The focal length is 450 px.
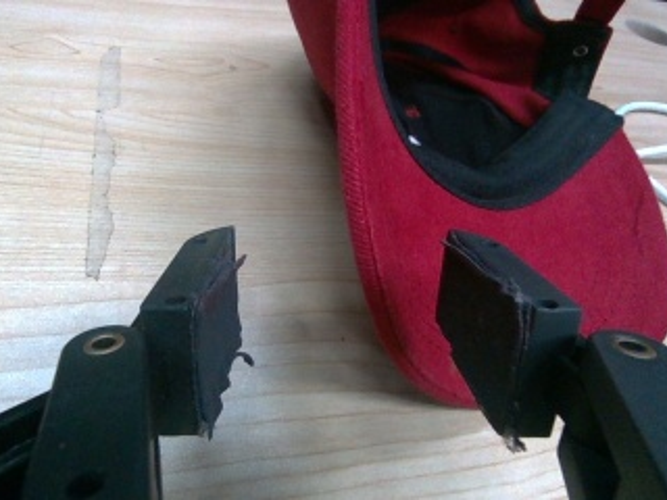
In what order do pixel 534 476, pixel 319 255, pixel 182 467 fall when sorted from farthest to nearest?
pixel 319 255, pixel 534 476, pixel 182 467

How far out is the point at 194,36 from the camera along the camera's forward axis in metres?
0.254

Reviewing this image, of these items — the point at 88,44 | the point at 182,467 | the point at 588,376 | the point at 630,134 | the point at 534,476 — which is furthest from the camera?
the point at 630,134

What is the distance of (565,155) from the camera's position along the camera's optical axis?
0.777 feet

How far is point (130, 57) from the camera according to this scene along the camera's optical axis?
0.227 m

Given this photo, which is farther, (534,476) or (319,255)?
(319,255)

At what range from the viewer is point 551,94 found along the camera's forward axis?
0.819ft

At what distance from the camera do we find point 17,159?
16.8cm

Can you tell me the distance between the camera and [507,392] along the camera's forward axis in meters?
0.081

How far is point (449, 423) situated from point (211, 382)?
98 mm

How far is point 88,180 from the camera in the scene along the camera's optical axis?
0.562 ft

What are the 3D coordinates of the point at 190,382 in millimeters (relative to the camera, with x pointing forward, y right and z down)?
(72, -23, 22)

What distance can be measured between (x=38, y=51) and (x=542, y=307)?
0.250 metres

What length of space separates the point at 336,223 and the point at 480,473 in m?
0.103

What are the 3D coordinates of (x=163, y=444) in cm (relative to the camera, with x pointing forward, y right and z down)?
(12.2, -4.7, 5.4)

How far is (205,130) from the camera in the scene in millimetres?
206

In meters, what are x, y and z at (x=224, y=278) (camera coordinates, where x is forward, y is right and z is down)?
(0.084, -0.021, 0.005)

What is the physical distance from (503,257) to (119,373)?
7.3 cm

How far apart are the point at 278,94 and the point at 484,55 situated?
0.112m

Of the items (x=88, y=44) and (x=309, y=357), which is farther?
(x=88, y=44)

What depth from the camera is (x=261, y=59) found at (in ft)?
0.839

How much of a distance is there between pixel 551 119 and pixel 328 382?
0.612 ft

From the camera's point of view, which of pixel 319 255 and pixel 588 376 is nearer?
pixel 588 376
